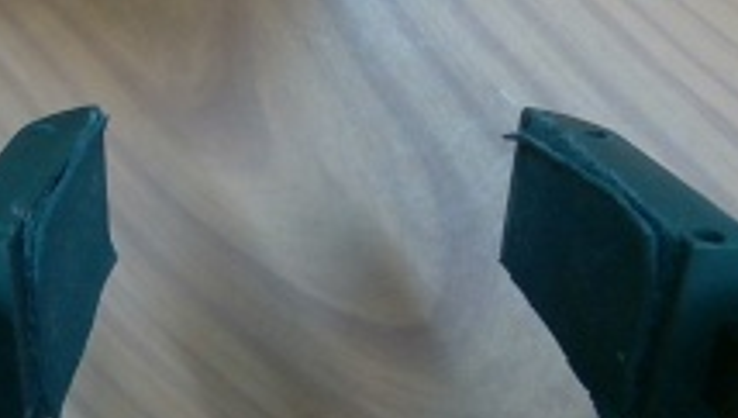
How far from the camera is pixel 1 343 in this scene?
6.5 cm

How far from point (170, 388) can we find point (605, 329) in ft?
0.224

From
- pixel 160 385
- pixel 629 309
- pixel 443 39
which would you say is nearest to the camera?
pixel 629 309

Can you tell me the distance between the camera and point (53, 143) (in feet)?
0.267

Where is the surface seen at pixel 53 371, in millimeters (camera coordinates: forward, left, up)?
(72, 31, -16)

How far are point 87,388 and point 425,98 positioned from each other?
0.252ft

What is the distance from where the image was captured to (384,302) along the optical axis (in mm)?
130

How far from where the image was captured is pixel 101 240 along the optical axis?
9.3cm

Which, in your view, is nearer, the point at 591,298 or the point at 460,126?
the point at 591,298

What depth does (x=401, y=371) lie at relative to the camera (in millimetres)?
128

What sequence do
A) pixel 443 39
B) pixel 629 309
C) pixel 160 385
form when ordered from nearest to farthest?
pixel 629 309
pixel 160 385
pixel 443 39

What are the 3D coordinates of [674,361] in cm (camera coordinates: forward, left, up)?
(8.0, -2.9, -1.4)

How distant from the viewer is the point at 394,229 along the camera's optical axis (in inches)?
5.22

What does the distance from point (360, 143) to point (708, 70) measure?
67mm

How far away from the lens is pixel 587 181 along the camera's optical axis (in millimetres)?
89

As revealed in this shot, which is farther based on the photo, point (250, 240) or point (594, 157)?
point (250, 240)

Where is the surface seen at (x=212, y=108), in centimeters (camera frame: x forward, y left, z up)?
(13.2, 2.8, 1.8)

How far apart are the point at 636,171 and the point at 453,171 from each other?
5.1cm

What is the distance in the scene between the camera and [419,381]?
0.419 ft

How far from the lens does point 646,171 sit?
8.8 centimetres

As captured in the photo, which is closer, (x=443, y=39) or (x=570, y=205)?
(x=570, y=205)

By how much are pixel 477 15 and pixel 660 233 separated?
7.7cm

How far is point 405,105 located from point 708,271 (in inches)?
2.77
